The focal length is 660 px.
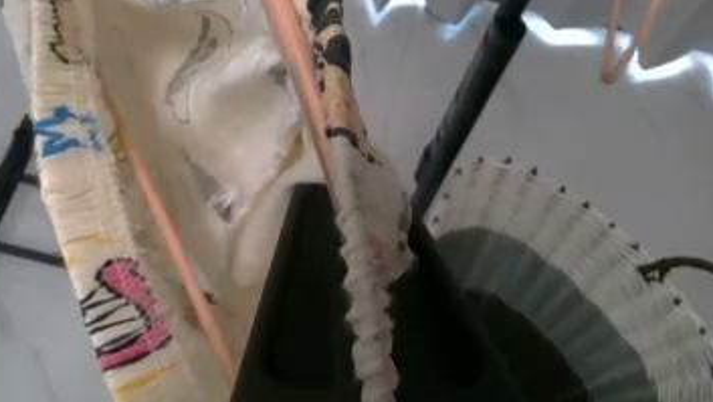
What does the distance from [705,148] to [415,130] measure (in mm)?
624

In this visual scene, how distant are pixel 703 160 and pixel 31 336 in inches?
54.12

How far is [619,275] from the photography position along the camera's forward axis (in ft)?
2.796

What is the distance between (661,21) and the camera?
56.27 inches

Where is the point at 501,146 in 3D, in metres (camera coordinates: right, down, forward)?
(0.295, -0.112, 1.386)

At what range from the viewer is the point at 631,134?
1444mm

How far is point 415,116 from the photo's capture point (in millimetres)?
1394

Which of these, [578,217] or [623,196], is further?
[623,196]

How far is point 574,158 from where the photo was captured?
1.398m

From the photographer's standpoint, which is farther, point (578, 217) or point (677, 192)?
point (677, 192)

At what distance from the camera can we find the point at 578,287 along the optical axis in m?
0.933

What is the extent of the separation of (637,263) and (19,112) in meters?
1.125

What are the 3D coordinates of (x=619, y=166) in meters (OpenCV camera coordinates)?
(0.535, -0.070, 1.403)

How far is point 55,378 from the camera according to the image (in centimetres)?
105.0

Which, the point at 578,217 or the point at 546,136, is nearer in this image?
the point at 578,217

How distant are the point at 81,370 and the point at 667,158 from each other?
1229mm

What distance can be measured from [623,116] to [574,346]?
2.138 ft

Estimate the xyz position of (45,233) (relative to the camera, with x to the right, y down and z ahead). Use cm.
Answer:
(-57.5, 6.0, 115.7)

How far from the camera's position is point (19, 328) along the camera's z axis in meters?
1.075

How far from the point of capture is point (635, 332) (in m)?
0.882

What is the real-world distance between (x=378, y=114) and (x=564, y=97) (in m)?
0.409
